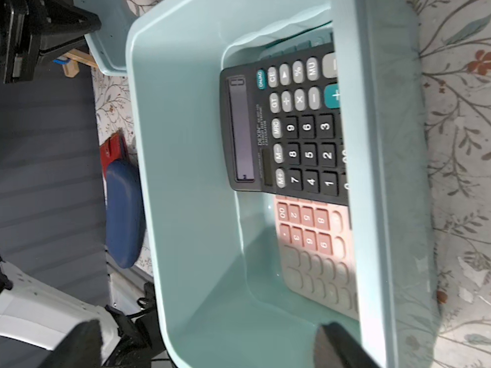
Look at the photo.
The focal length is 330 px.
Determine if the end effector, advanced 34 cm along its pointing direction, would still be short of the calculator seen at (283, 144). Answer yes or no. No.
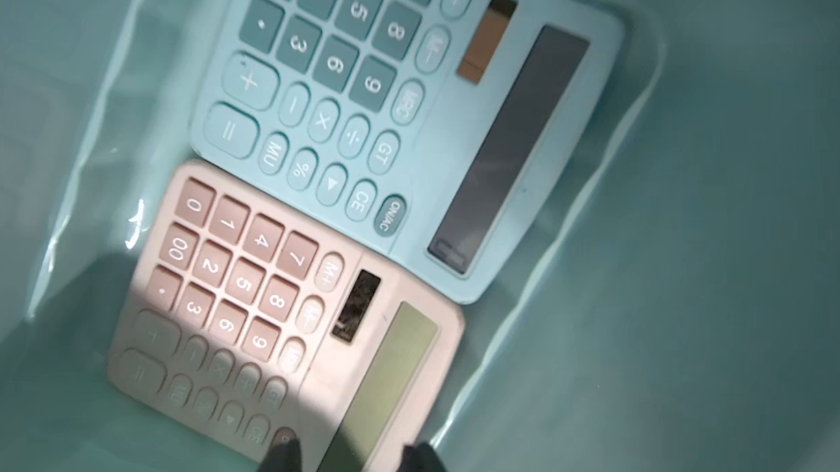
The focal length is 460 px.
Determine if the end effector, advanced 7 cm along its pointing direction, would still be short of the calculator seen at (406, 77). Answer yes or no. Yes.
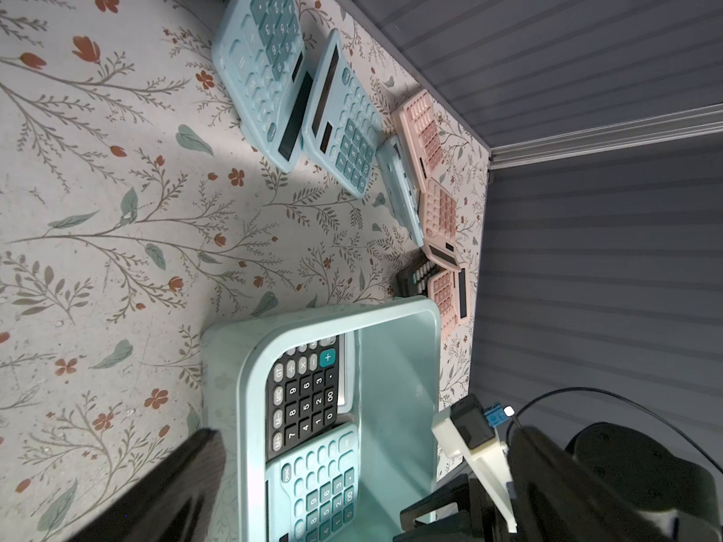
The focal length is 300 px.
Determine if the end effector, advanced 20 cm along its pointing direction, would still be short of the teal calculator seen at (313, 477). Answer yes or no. No.
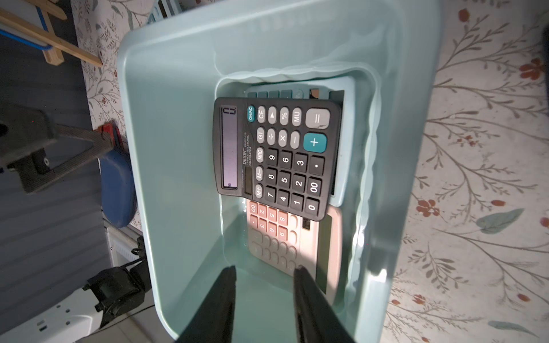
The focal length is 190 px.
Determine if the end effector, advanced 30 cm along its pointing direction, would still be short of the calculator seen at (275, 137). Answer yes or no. No.
